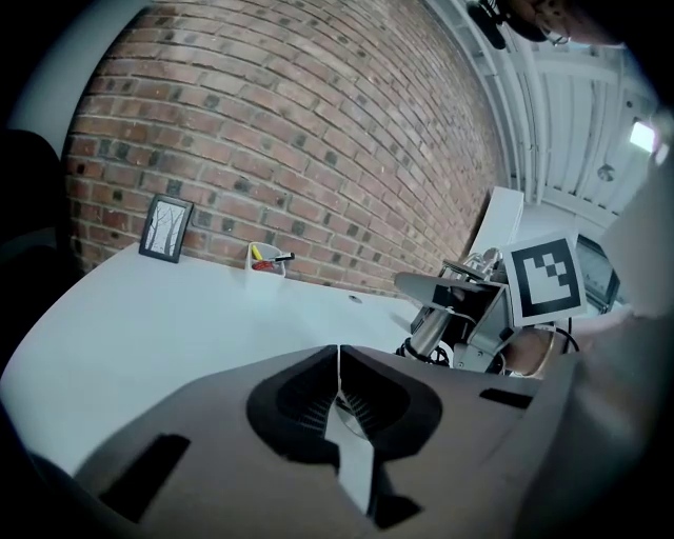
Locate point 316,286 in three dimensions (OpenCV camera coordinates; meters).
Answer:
(-0.071, 0.063, 0.549)

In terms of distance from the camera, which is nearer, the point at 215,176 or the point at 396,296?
the point at 215,176

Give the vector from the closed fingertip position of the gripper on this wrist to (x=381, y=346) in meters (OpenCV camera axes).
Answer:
(0.109, 0.151, 0.273)

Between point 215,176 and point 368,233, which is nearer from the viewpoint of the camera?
point 215,176

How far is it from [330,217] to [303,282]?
237 millimetres

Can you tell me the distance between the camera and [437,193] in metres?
0.70

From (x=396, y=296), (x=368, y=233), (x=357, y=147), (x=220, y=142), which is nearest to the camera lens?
(x=220, y=142)

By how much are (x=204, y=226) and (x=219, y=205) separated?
0.07 m

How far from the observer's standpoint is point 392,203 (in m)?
0.59

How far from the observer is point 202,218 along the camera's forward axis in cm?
33.0

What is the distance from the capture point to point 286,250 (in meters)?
0.48

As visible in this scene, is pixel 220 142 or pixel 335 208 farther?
pixel 335 208

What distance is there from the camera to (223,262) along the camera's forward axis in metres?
0.40

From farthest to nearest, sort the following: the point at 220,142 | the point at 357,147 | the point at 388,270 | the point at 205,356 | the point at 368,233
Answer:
the point at 388,270
the point at 368,233
the point at 357,147
the point at 220,142
the point at 205,356

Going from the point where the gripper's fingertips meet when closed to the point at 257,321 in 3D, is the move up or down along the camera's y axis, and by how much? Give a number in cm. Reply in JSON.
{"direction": "down", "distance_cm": 5.0}

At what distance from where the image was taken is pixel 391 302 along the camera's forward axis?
73.8 cm

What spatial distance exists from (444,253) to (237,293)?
3.918 feet

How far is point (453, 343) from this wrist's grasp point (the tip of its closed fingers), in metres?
0.14

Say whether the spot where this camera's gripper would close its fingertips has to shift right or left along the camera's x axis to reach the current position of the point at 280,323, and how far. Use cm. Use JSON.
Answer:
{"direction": "left", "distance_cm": 12.5}

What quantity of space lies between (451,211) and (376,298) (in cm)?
72.6

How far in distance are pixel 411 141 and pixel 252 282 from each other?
0.75m

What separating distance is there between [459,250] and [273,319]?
55.57 inches

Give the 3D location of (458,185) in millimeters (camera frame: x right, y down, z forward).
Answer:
(740, -506, 763)

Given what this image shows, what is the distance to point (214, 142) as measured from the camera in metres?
0.27

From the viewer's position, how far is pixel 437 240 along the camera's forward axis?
0.87 m

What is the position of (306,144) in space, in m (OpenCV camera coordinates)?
(-0.082, -0.343, 0.370)

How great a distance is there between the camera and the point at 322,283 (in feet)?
1.98
